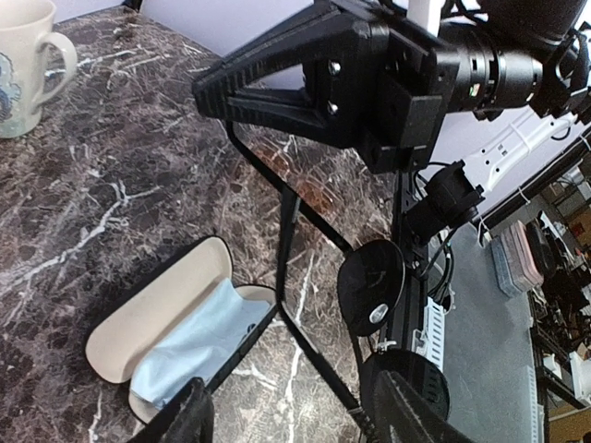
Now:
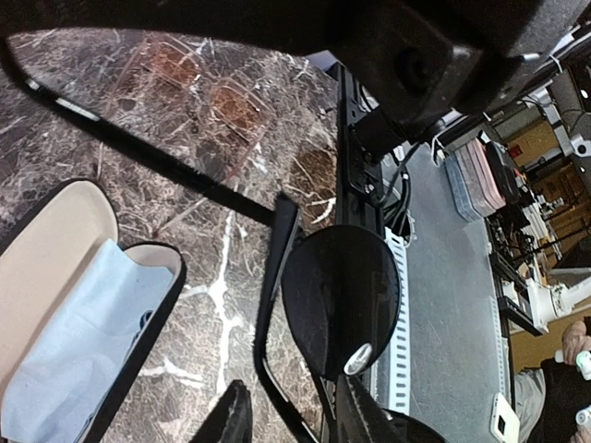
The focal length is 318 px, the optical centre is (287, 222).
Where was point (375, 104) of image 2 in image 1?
[425, 193]
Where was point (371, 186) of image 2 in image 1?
[417, 263]
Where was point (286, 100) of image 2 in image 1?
[352, 191]
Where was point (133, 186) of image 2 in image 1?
[241, 247]
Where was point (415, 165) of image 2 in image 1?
[460, 247]
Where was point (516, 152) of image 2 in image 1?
[579, 231]
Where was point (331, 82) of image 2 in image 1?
[390, 175]
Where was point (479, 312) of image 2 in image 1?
[514, 377]
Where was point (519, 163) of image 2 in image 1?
[582, 242]
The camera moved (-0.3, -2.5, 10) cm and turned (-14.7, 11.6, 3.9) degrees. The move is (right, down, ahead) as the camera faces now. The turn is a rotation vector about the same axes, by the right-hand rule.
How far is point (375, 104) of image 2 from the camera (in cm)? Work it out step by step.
Match in image 1: (425, 193)
Lens distortion: too large to triangulate
Estimated depth: about 54.3 cm
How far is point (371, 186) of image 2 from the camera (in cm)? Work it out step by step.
Match in image 1: (417, 263)
Lens distortion: too large to triangulate
Estimated depth: about 39.3 cm
